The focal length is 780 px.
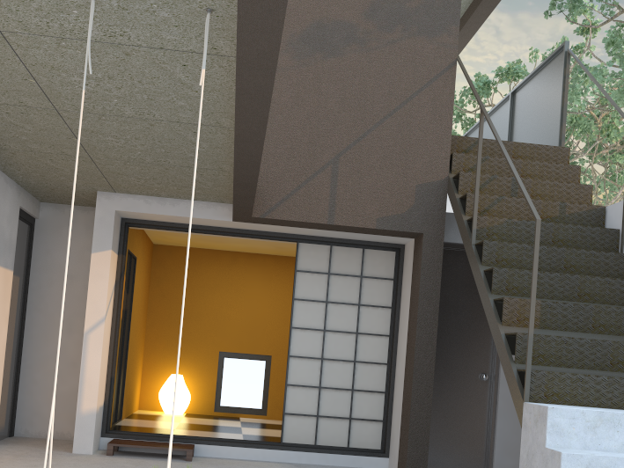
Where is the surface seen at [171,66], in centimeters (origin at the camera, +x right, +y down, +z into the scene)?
(-63, -74, 355)

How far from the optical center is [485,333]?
22.4 ft

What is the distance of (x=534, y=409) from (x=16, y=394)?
4811 millimetres

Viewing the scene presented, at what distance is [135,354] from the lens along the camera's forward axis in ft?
28.2

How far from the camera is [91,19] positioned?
290 cm

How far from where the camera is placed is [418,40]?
22.0ft

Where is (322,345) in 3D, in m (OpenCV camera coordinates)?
(0.10, 1.01, 7.01)

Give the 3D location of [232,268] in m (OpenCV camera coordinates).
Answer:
(-0.99, 0.44, 9.72)

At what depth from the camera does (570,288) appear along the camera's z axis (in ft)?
17.3

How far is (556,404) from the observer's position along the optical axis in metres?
4.37

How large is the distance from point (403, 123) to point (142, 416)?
4404mm

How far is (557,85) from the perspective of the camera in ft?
24.6

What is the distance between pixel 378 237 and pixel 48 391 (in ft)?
11.0

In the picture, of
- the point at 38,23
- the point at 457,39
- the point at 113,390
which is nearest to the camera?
the point at 38,23

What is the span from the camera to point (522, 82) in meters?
8.38

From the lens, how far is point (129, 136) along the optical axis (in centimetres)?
477

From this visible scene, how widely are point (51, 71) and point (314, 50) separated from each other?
3.20 metres

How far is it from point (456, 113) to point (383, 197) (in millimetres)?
7677

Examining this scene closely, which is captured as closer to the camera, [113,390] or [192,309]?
[113,390]

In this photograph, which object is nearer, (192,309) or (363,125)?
(363,125)

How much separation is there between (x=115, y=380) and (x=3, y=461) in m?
1.80

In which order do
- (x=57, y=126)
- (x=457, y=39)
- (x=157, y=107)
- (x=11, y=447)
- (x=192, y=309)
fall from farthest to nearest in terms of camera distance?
(x=192, y=309), (x=457, y=39), (x=11, y=447), (x=57, y=126), (x=157, y=107)
